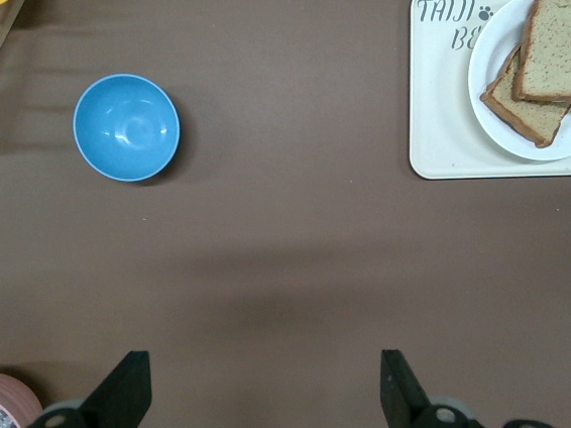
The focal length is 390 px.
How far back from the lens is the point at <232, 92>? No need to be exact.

21 in.

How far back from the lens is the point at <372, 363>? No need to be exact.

24 in.

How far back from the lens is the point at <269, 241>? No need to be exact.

23 in.

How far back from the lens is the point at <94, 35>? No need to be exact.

21 in.

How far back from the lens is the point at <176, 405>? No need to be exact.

24 in.

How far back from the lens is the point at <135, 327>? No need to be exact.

23 in.

